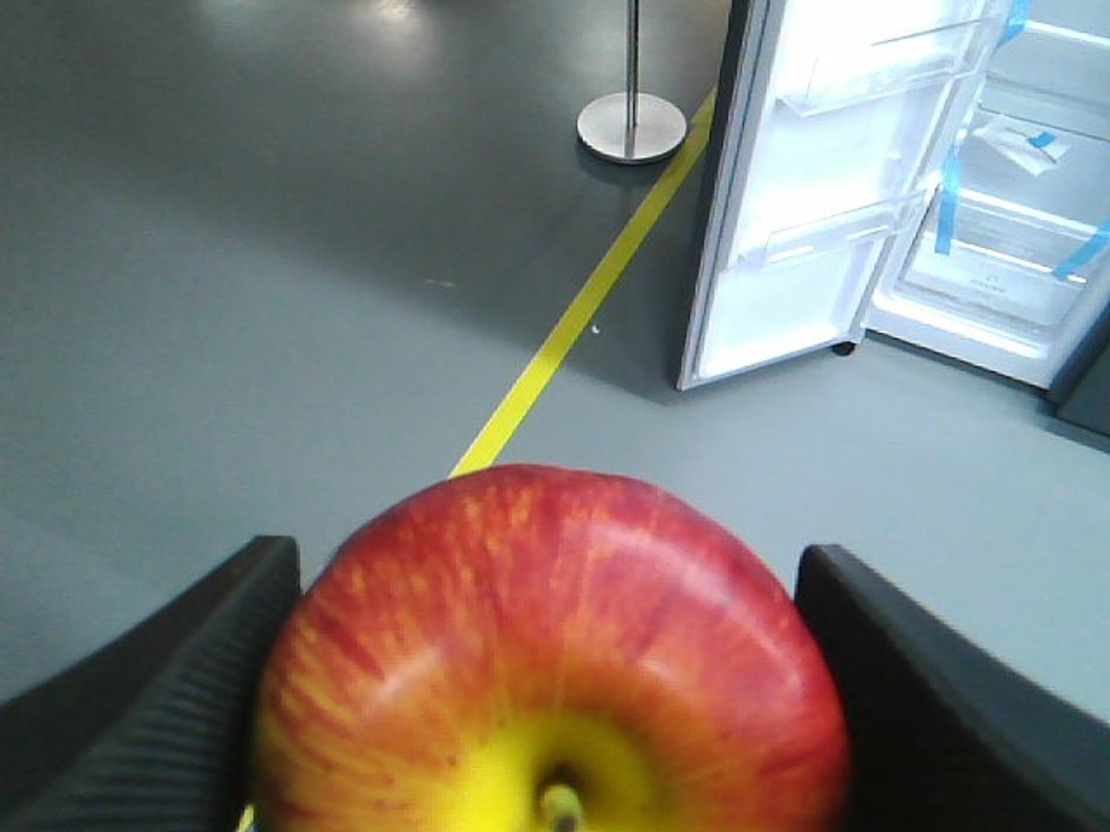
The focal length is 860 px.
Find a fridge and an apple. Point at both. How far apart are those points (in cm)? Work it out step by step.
Fridge: pixel (907, 160), depth ≈ 129.0 cm
Apple: pixel (541, 649), depth ≈ 9.3 cm
Difference in the image plane ≈ 64.9 cm
Depth difference = 129.0 − 9.3 = 119.7 cm
Straight-line distance = √(difference in the image plane² + depth difference²) = √(64.9² + 119.7²) = 136.2 cm
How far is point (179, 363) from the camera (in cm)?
171.2
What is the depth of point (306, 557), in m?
1.428
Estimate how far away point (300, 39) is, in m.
2.481
